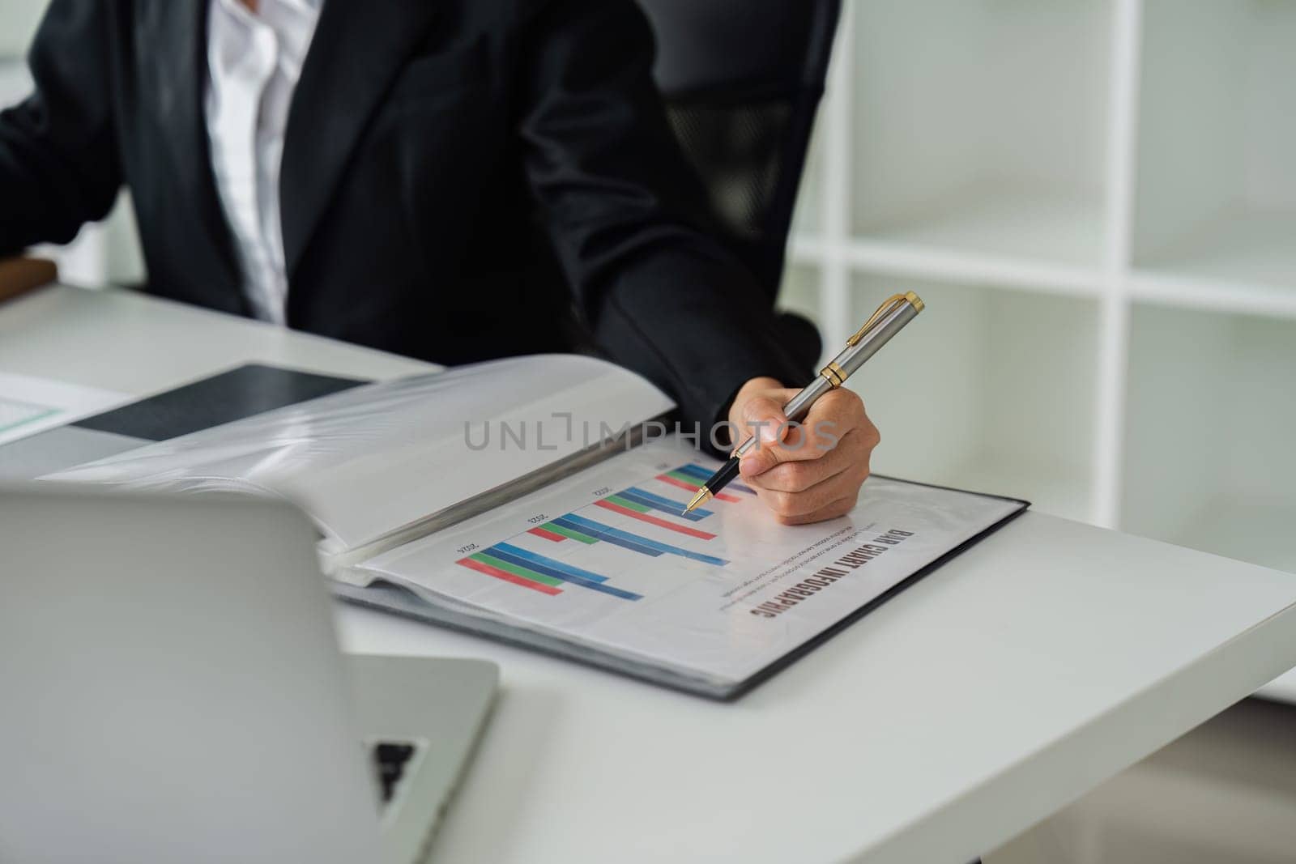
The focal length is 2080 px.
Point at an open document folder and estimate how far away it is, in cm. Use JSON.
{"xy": [561, 518], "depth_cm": 87.9}
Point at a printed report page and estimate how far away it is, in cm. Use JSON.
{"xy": [680, 563], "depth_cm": 83.9}
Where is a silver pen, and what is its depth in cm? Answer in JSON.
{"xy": [827, 380], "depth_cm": 90.5}
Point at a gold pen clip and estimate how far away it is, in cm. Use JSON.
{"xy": [885, 312], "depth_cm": 90.7}
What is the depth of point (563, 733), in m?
0.74
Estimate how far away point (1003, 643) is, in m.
0.79
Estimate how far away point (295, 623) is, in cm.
61.1
